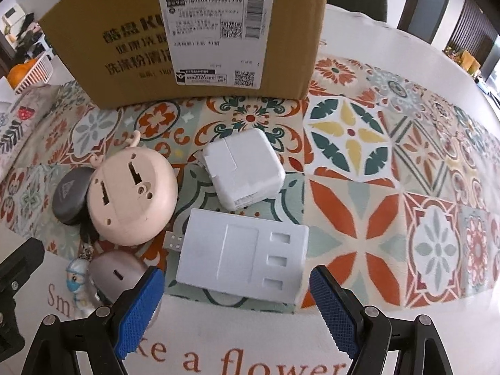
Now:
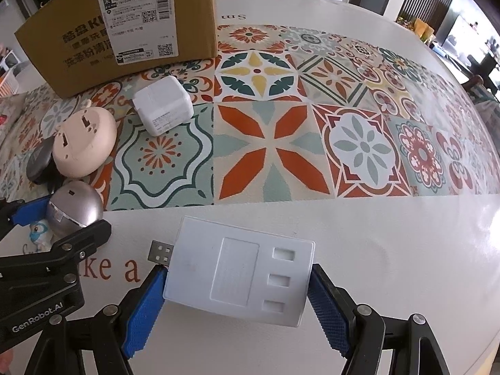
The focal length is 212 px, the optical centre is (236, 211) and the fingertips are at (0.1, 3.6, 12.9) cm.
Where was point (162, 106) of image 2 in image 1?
[249, 182]
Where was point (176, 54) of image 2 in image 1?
[257, 87]
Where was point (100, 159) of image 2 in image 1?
[155, 230]
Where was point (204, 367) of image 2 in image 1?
out of view
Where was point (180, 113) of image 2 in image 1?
[269, 190]
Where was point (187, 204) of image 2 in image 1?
[264, 309]
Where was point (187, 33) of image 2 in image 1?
[278, 63]
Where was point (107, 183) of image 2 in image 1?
[163, 257]
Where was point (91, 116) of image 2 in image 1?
[143, 166]
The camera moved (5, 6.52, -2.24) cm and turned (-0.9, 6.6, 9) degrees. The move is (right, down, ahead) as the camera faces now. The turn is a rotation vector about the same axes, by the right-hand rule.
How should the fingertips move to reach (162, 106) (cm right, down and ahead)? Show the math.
Same point in image 1: (249, 182)
Lens distortion: too large to triangulate
Estimated depth ≈ 14.6 cm
Right of the camera ≈ -5.9 cm
Down from the camera ≈ -8.3 cm
From the fingertips = (right, down, depth) − fingertips = (-5.9, -8.3, 14.6) − (0.1, 3.6, 12.9) = (-6.0, -11.9, 1.7) cm
Between the fingers? no
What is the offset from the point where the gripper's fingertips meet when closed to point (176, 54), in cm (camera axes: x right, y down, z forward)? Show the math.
Same point in image 1: (257, 87)
Lens distortion: too large to triangulate
Estimated depth ≈ 18.3 cm
Right of the camera ≈ -6.8 cm
Down from the camera ≈ -17.7 cm
From the fingertips = (right, down, depth) − fingertips = (-6.8, -17.7, 18.3) − (0.1, 3.6, 12.9) = (-6.9, -21.3, 5.4) cm
Between the fingers? no
